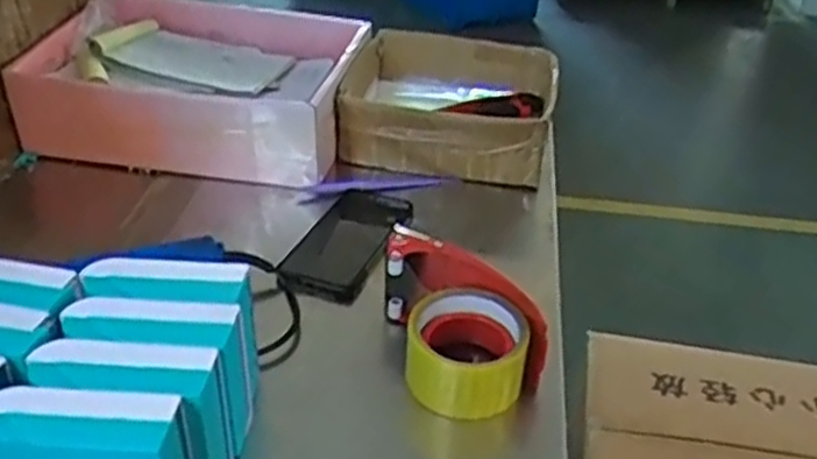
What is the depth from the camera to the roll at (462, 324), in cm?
66.5
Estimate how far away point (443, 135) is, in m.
0.95
